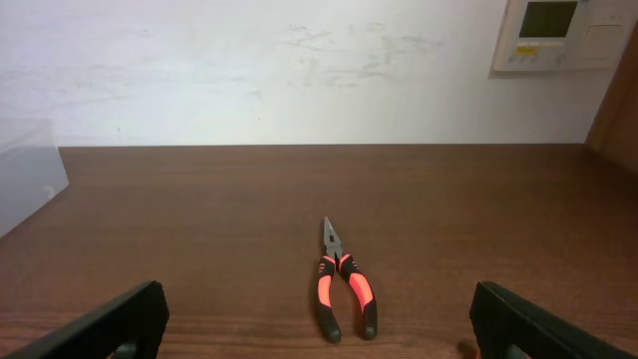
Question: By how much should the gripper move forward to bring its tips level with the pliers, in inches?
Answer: 7.6 in.

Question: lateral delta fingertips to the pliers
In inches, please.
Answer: Right by 0.9 in.

